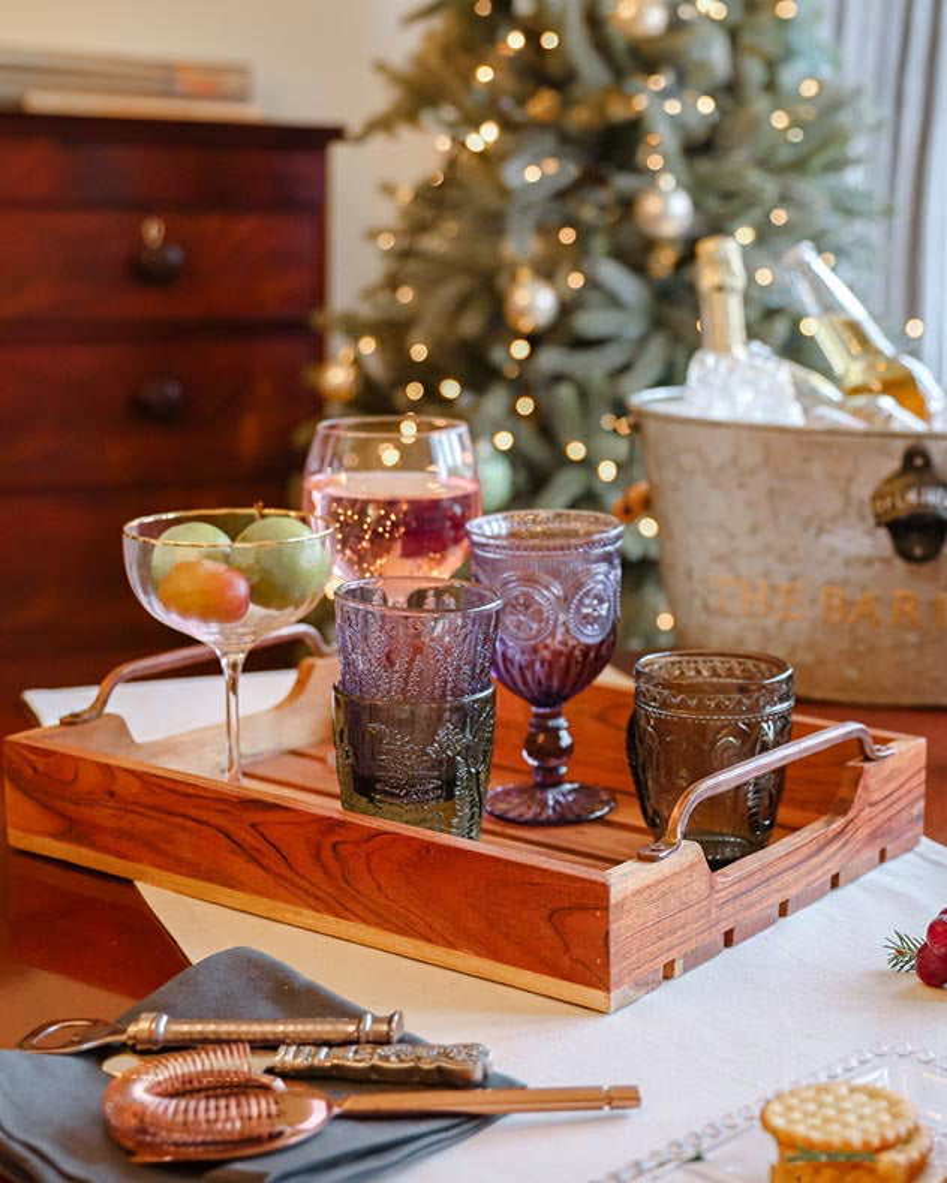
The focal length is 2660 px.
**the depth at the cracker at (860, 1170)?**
1.03 m

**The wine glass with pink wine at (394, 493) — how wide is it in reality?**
0.11 m

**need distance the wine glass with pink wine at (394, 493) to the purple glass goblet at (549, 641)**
0.15 m

